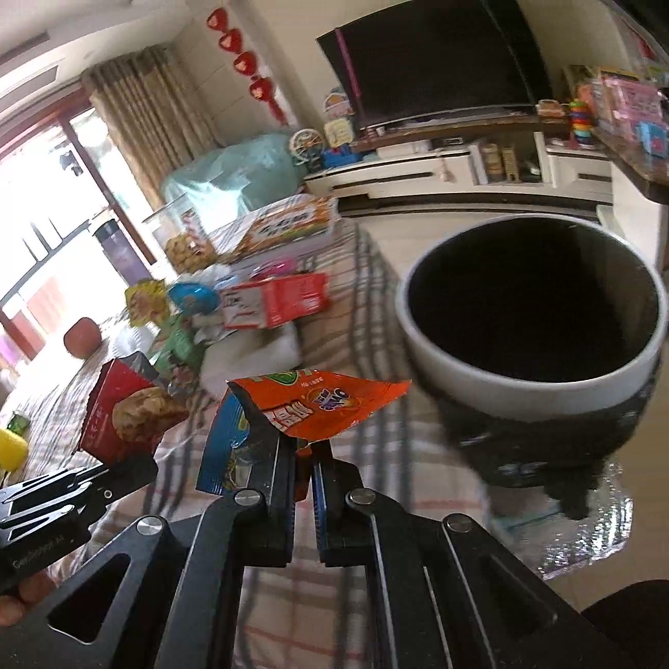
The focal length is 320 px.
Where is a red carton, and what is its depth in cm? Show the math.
Position in the image: (270, 303)
Edges: (272, 279), (279, 325)
Size in the image = √((279 − 272)² + (325 − 279)²) = 47 px
True size ≈ 3.2 cm
Distance = focal length × true size / size in the image = 320 × 3.2 / 47 = 21.8 cm
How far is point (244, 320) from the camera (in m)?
0.224
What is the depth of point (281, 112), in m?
1.860
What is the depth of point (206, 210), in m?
2.053
